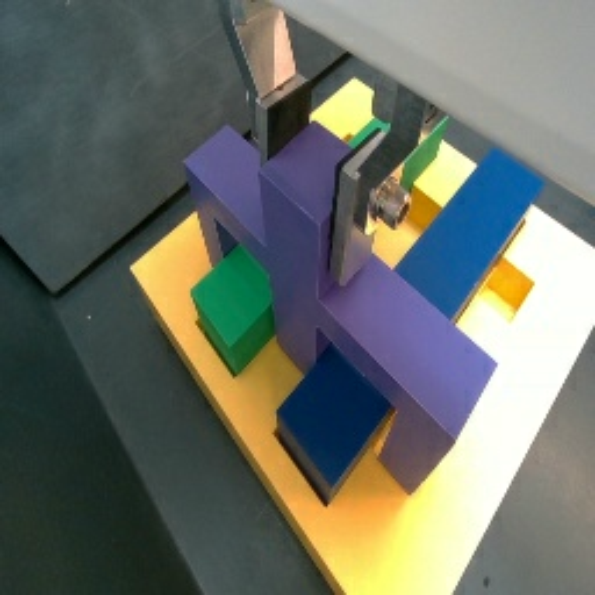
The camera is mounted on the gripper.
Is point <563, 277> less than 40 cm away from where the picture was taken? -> yes
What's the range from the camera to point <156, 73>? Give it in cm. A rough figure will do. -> 32 cm
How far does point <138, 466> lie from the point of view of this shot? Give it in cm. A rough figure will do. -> 24 cm
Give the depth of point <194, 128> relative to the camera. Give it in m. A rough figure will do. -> 0.35 m
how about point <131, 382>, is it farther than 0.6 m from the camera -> no
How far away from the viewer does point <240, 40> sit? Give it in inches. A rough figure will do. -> 5 in
